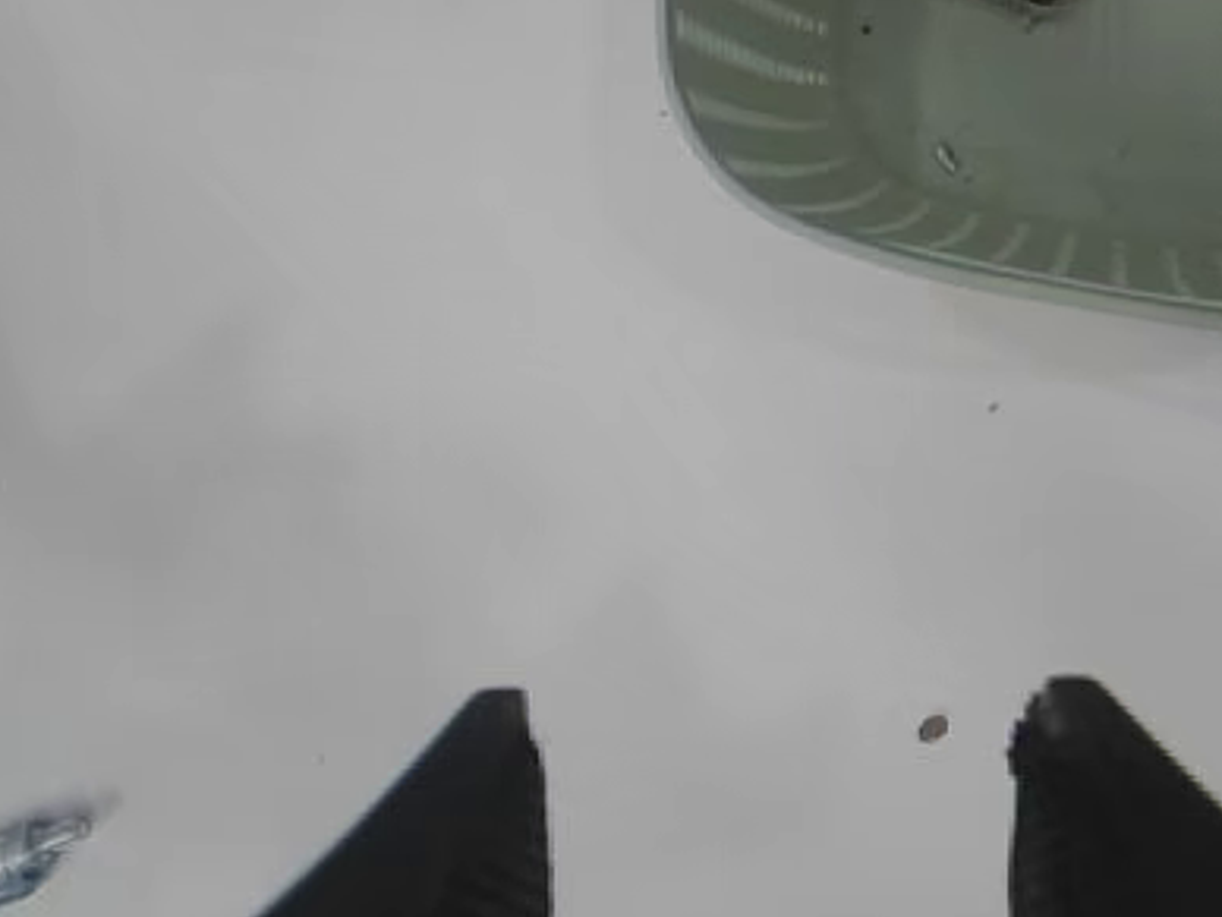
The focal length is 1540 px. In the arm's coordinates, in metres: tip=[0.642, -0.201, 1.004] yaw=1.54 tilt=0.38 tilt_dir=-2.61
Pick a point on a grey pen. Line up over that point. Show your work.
Grey pen: pixel (4, 865)
Where the gripper would land: (959, 418)
Offset right in the image ≈ -0.224 m
Offset up in the image ≈ -0.108 m
Image right, in the arm's axes = (cos(yaw), sin(yaw)) = (cos(1.54), sin(1.54)) = (0.031, 1.000)
Image up, in the arm's axes = (-sin(yaw), cos(yaw)) = (-1.000, 0.031)
Move = offset right × image right + offset up × image up = -0.224 × (0.031, 1.000) + (-0.108) × (-1.000, 0.031) = (0.101, -0.227) m
Goal = tip + move = (0.642, -0.201) + (0.101, -0.227) = (0.743, -0.428) m
Length of the move = √(0.101² + (-0.227)²) = 0.248 m
Already lined up (within 0.02 m)? 0.248 ≥ 0.02, so no
